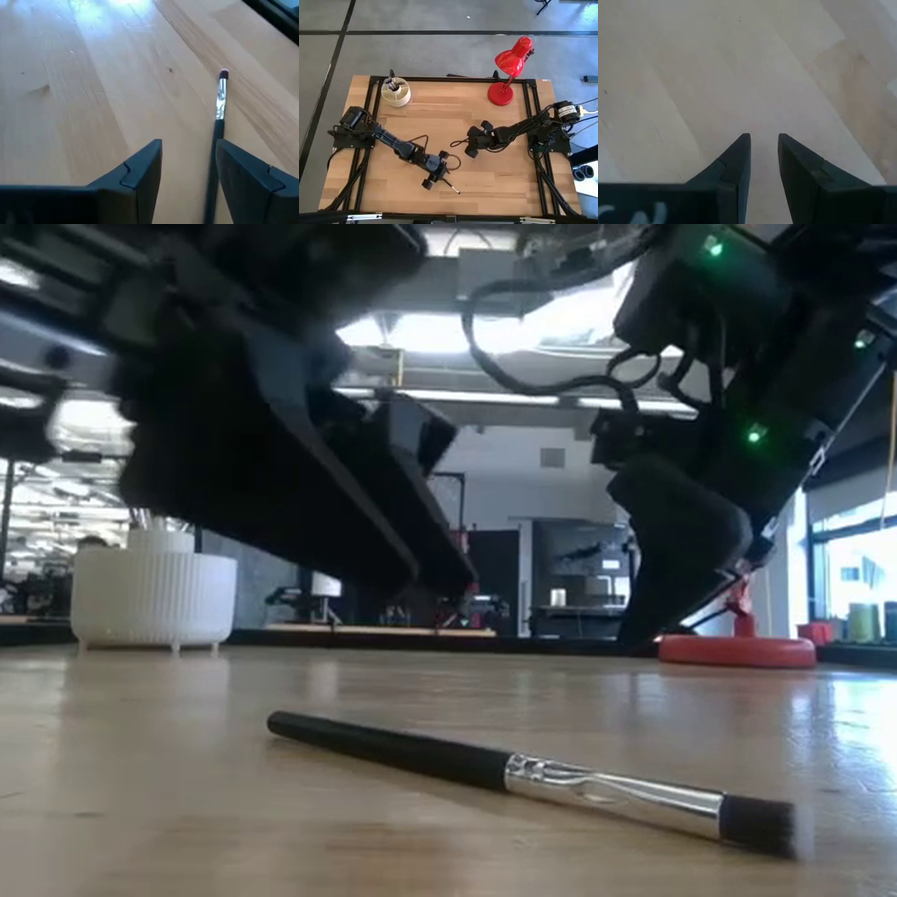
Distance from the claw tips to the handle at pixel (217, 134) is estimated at 5.6 centimeters.
